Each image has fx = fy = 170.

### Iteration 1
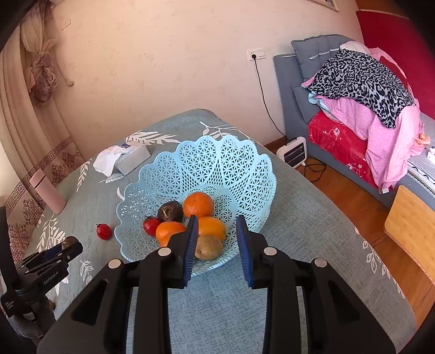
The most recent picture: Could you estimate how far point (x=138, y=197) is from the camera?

About 24.7 centimeters


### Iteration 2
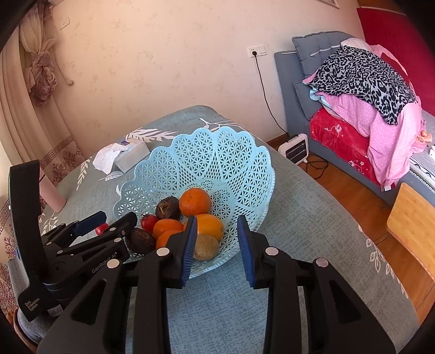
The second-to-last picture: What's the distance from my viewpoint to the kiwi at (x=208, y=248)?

About 14.7 centimeters

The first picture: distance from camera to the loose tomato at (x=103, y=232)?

About 23.4 centimeters

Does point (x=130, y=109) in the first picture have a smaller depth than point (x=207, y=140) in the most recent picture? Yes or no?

No

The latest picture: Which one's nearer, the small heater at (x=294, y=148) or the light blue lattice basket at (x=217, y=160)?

The light blue lattice basket

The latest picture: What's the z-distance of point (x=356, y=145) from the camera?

About 79.2 centimeters

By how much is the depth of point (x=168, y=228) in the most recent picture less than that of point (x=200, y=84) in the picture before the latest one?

88.3 centimeters

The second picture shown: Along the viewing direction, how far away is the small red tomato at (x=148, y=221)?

About 19.8 centimeters

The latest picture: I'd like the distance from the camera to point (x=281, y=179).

About 21.9 centimeters

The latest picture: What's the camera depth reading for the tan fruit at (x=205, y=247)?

About 14.2 centimeters

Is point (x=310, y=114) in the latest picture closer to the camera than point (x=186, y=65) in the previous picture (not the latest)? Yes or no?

No

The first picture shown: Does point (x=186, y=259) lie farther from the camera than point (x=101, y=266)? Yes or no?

No

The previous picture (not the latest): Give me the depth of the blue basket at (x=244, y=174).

About 23.3 centimeters

